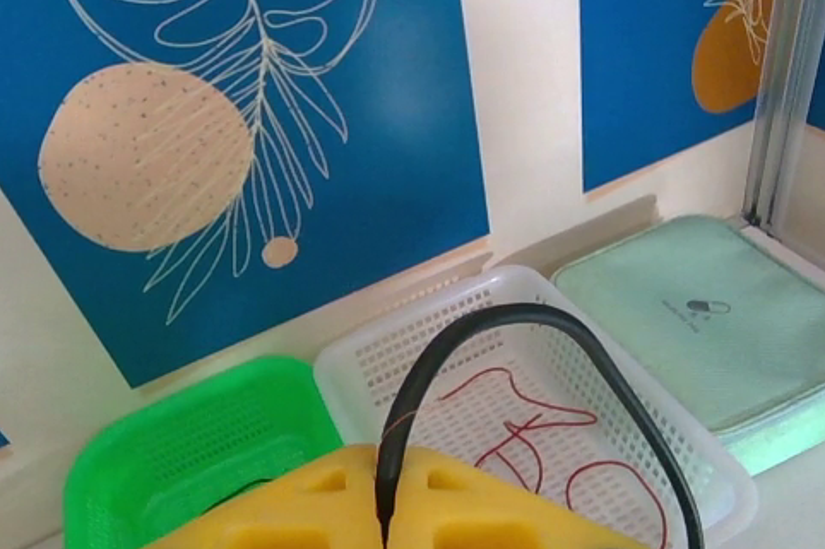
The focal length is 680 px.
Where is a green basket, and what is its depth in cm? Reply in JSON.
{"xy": [172, 450], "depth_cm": 70.9}
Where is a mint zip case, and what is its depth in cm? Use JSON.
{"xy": [719, 322], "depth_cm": 64.7}
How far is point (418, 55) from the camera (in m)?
0.611
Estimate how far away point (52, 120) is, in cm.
51.8
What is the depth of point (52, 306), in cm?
59.9
